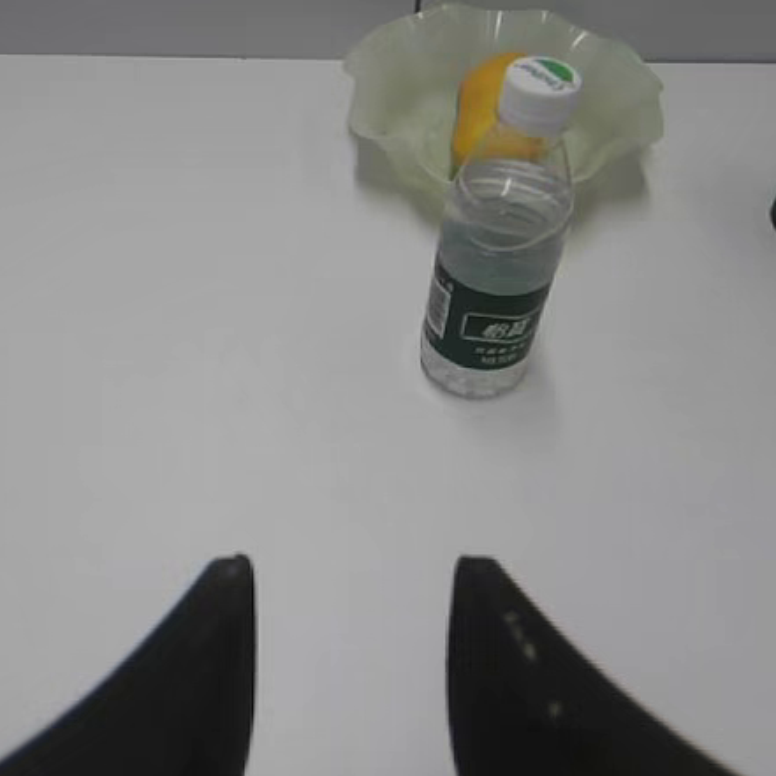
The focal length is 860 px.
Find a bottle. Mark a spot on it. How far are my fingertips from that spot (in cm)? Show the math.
Where the fingertips would meet: pixel (350, 642), depth ≈ 12.0 cm
Bottle: pixel (509, 208), depth ≈ 37.0 cm
Forward = object depth - fingertip depth = 37.0 - 12.0 = 25.0 cm
Right of the fingertips ≈ 7.3 cm
Down from the fingertips ≈ -11.1 cm
Total distance = √(forward² + right² + down²) = √(25.0² + 7.3² + (-11.1)²) = 28.3 cm
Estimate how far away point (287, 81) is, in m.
0.66
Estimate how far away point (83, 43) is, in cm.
67.3
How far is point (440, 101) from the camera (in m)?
0.64
